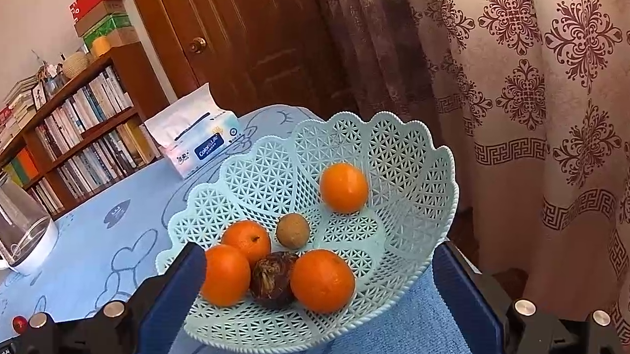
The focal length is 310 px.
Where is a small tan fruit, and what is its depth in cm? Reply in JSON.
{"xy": [293, 231], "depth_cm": 22.1}
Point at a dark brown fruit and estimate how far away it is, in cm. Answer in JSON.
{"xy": [273, 279], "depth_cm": 18.5}
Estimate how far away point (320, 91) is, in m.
1.337
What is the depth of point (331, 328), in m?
0.145
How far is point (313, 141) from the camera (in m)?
0.290
